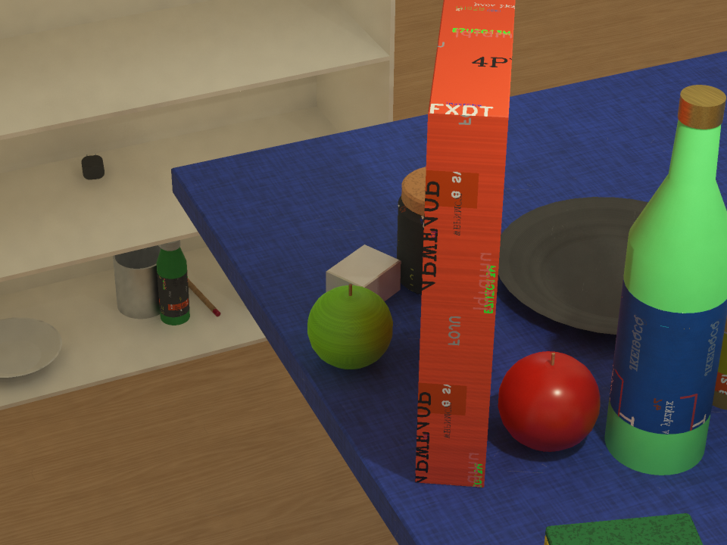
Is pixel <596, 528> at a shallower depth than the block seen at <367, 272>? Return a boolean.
true

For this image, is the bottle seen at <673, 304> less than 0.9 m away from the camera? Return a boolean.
false

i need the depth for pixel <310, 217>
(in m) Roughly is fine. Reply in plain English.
Pixel <310, 217> is at a depth of 1.5 m.

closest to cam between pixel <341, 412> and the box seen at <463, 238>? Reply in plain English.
Of pixel <341, 412> and the box seen at <463, 238>, the lower depth value goes to the box seen at <463, 238>.

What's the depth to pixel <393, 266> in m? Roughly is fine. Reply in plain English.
The depth of pixel <393, 266> is 1.4 m.

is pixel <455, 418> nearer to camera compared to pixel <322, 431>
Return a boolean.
true

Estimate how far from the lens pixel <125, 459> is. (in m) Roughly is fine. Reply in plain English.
Pixel <125, 459> has a depth from the camera of 2.3 m.

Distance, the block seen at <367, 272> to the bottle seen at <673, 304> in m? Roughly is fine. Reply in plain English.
A string stretched from the block seen at <367, 272> to the bottle seen at <673, 304> would measure 0.3 m.

